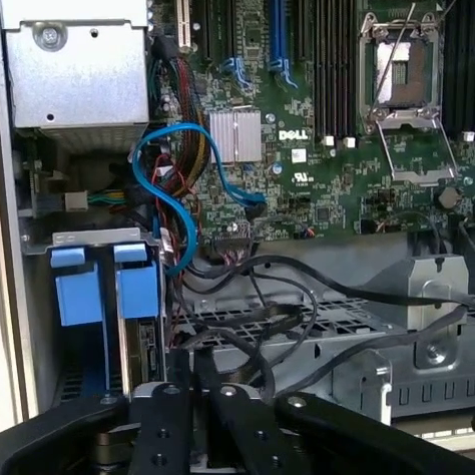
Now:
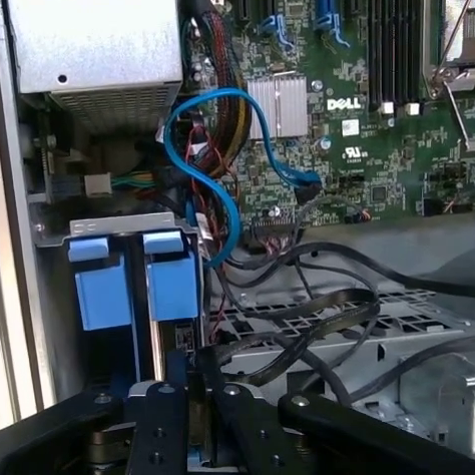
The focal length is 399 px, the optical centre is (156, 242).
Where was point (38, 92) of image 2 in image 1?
[30, 127]
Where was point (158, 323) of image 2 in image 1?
[125, 320]
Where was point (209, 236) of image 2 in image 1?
[170, 249]
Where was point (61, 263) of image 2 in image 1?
[43, 268]
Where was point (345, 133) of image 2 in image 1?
[294, 160]
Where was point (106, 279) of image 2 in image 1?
[82, 282]
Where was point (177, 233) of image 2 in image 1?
[142, 246]
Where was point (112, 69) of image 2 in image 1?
[92, 111]
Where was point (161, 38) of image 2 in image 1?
[132, 88]
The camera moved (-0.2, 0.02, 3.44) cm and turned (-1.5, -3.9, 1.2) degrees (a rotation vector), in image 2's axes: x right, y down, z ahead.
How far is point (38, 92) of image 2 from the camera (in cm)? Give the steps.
In image 1: (30, 127)
Lens distortion: small
With the camera's turn undone = (30, 127) rotated by (1.5, 3.9, -1.2) degrees = (56, 120)
Parallax in y = 120 - 92 = 28 px
Pixels from centre = 120 - 242 = -122 px
Depth = (focal length * move down - pixels from centre * move ahead) / parallax = (399 * 0.02 - (-122) * 3.44) / 28 = (7.98 - (-419.68)) / 28 = 427.66 / 28 = 15.3 cm
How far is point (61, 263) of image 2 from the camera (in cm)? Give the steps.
In image 1: (43, 268)
Lens distortion: small
With the camera's turn undone = (43, 268) rotated by (1.5, 3.9, -1.2) degrees = (72, 259)
Parallax in x = 72 - 61 = 11 px
Pixels from centre = 72 - 156 = -84 px
Depth = (focal length * move right - pixels from centre * move ahead) / parallax = (399 * (-0.2) - (-84) * 3.44) / 11 = (-79.8 - (-288.96)) / 11 = 209.16 / 11 = 19.0 cm
